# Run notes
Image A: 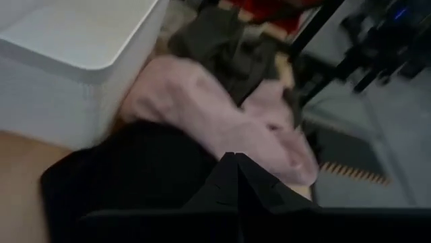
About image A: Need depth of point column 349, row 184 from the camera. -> 1941 mm.
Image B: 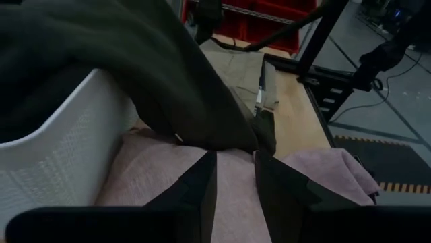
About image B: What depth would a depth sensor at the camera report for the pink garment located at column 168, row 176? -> 259 mm.
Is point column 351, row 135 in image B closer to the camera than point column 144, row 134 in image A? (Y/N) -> N.
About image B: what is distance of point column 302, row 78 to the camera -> 777 mm.
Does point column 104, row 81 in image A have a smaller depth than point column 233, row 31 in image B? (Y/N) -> Y.
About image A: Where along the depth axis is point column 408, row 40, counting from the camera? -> 694 mm.
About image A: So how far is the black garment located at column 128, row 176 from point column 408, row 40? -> 904 mm.
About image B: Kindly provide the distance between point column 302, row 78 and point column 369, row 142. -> 1797 mm.
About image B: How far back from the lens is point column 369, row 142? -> 2095 mm.
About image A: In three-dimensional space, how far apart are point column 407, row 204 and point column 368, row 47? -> 2135 mm.
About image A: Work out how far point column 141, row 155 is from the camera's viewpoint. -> 311 mm.
